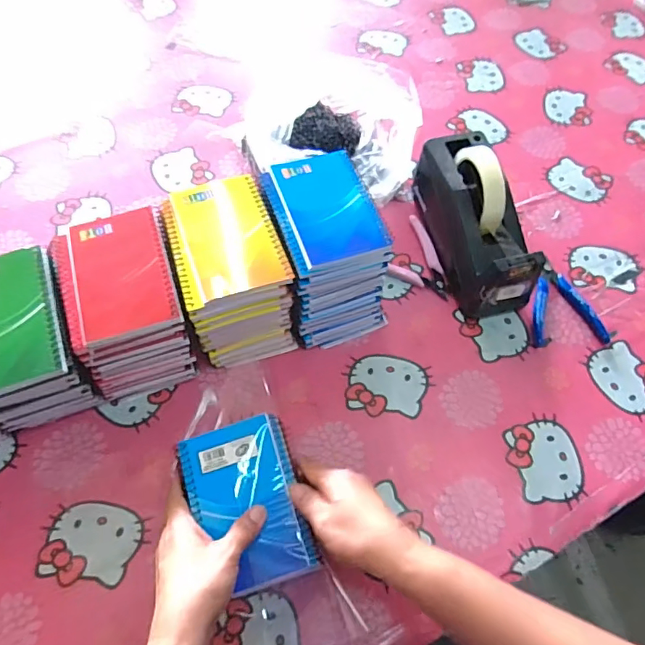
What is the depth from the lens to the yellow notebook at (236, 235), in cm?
45.7
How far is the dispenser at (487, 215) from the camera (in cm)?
56.2
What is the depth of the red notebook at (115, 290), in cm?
44.4
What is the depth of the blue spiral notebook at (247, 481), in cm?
41.6
